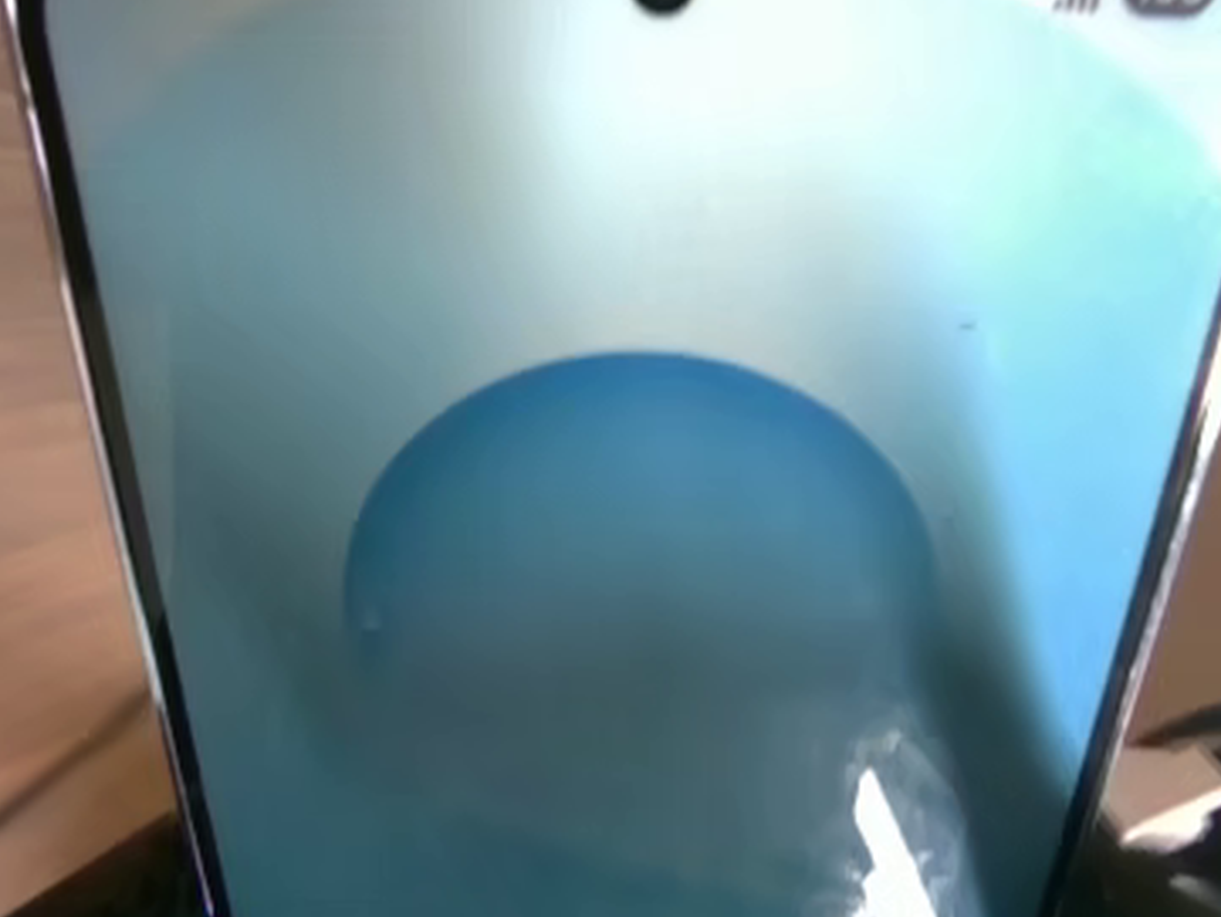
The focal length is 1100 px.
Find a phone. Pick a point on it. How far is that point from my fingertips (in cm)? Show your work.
Where the fingertips would meet: pixel (620, 873), depth ≈ 9.5 cm
Phone: pixel (671, 221), depth ≈ 6.6 cm
Forward = object depth − fingertip depth = 6.6 − 9.5 = -2.9 cm
Right of the fingertips ≈ 0.3 cm
Down from the fingertips ≈ -4.9 cm
Distance = √(forward² + right² + down²) = √((-2.9)² + 0.3² + (-4.9)²) = 5.7 cm
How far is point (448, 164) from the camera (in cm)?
6.4
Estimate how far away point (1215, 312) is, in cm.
6.7
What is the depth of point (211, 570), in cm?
7.5
